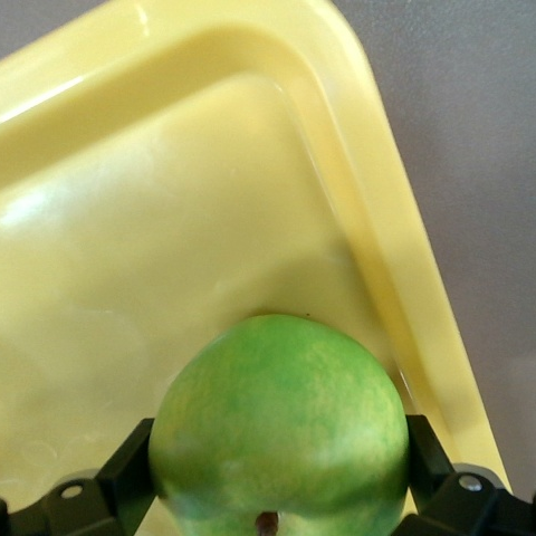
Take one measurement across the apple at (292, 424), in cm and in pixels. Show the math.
True size: about 7.5 cm
Endpoints: (153, 424), (408, 424)
Size in pixels = 408 - 153 = 255 px
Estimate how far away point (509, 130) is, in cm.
13.9
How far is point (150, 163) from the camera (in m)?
0.140
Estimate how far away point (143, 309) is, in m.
0.164
